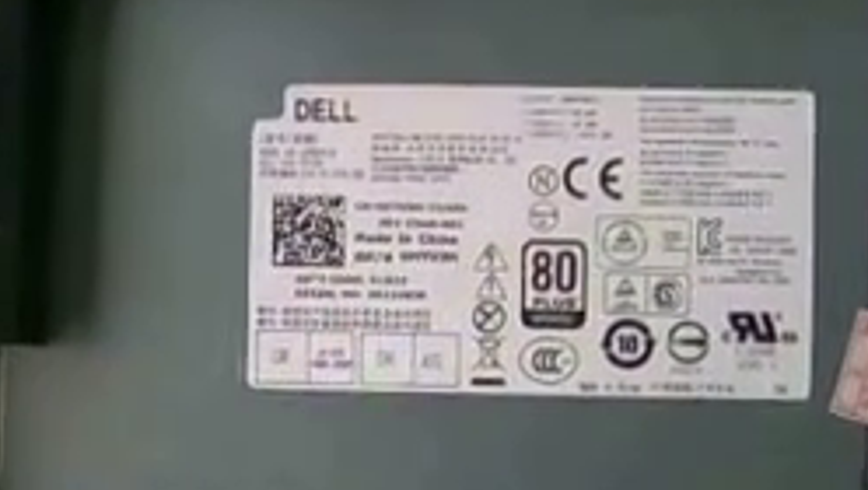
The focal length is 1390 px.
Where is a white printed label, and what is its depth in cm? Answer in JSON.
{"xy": [456, 239], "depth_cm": 19.2}
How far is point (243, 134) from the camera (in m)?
0.194
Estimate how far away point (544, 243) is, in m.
0.192
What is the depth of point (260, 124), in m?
0.194
